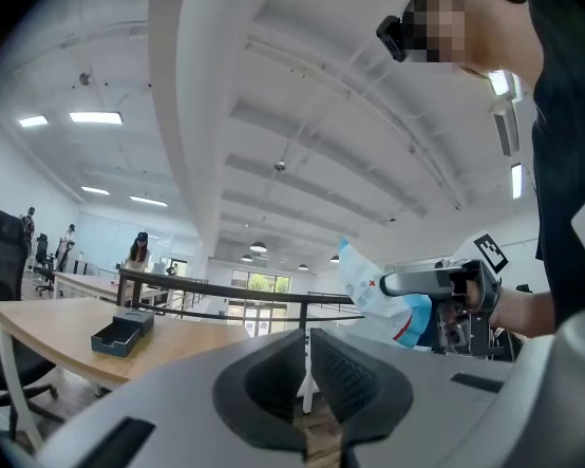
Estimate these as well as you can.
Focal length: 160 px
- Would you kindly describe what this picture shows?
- A wide-angle view from a gripper shows a bright, high-ceilinged room with tables, a dark railing and people, while a person on the right holds a gripper device beside a white and blue packet.
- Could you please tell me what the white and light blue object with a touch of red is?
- A plastic packet or bag
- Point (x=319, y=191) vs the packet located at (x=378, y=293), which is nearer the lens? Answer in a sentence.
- Between point (x=319, y=191) and the packet located at (x=378, y=293), the lens is nearest to the packet located at (x=378, y=293).
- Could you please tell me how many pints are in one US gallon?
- Eight pints
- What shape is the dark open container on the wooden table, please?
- Rectangular, like a box
